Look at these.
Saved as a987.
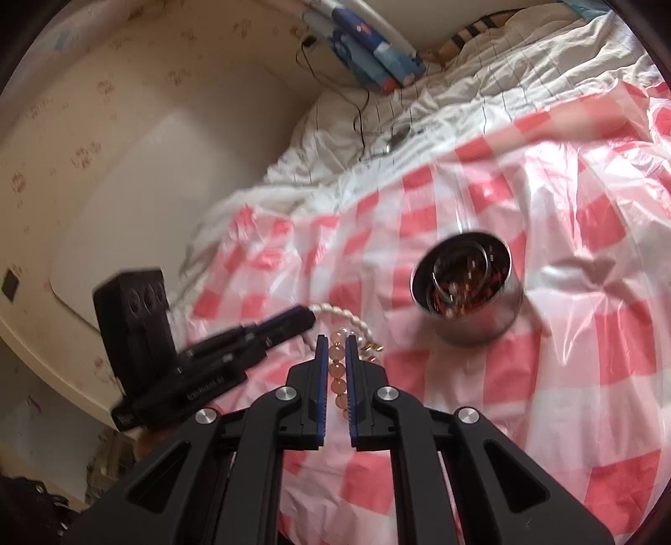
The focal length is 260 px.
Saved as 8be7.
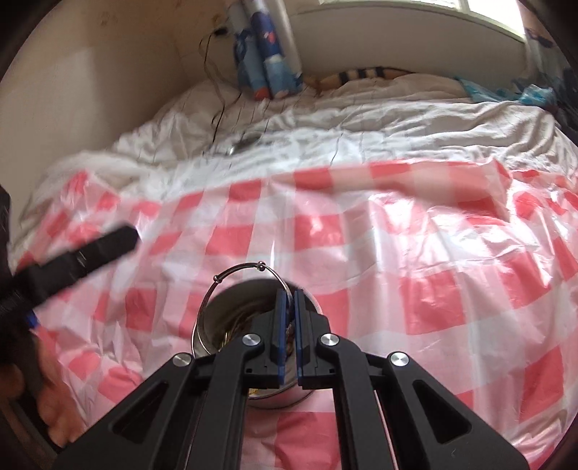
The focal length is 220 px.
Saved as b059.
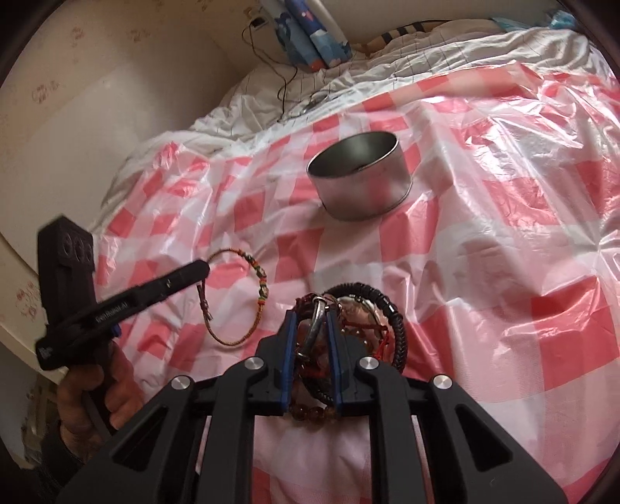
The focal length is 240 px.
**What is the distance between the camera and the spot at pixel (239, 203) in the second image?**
approx. 13.1 inches

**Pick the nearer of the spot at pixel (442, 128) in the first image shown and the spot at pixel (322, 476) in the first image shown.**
the spot at pixel (322, 476) in the first image shown

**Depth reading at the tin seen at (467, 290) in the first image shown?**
approx. 8.1 inches

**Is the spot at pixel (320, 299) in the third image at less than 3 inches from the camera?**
no

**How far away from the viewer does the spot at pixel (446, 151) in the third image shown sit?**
approx. 7.0 inches

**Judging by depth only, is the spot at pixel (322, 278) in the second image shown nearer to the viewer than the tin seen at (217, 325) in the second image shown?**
no

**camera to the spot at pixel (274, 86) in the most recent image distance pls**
approx. 28.3 inches

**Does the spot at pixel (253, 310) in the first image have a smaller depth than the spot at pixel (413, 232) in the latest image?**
no

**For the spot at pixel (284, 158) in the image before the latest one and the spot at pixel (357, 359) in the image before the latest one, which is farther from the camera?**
the spot at pixel (284, 158) in the image before the latest one

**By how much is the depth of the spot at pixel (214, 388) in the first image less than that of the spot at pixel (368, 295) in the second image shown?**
1.7 inches

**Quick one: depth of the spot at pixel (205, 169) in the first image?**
approx. 30.8 inches

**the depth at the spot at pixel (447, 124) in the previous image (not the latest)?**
approx. 14.5 inches

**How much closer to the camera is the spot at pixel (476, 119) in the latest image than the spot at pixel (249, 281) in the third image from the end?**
11.0 inches

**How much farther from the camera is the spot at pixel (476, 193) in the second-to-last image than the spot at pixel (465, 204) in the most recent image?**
3.1 inches

